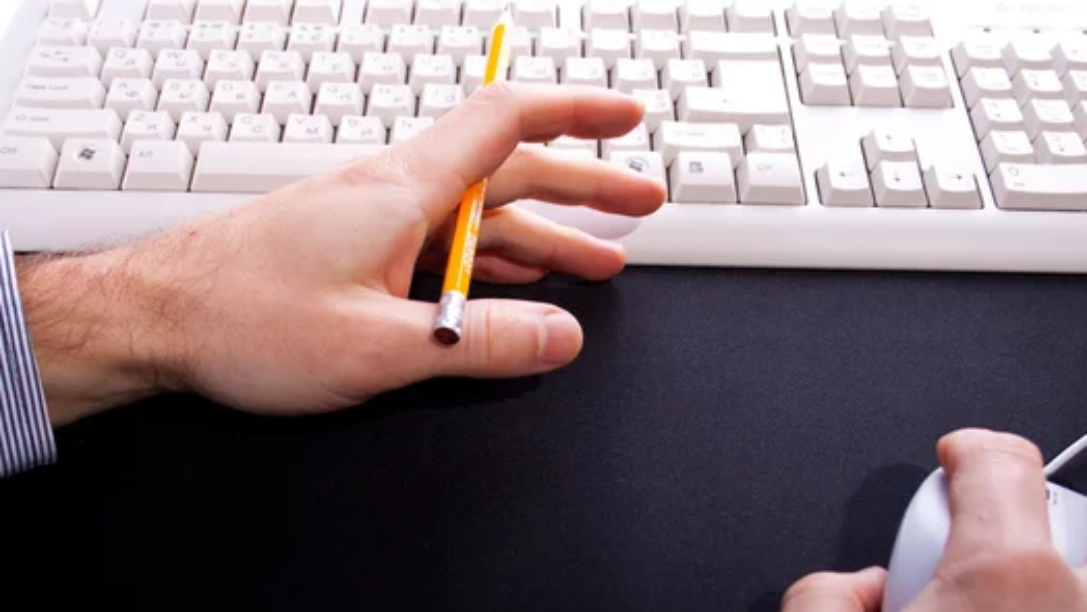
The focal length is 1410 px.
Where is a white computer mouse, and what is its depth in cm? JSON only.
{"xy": [936, 530], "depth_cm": 45.5}
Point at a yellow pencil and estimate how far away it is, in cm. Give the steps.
Location: (469, 216)
Endpoints: (444, 345), (507, 13)
Apparent size = sqrt((507 - 444)^2 + (345 - 13)^2) = 338 px
Actual size ≈ 12.1 cm
Depth = focal length * actual size / apparent size = 1410 * 12.1 / 338 = 50.5 cm
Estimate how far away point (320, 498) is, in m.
0.503
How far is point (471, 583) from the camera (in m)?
0.485
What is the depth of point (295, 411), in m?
0.518
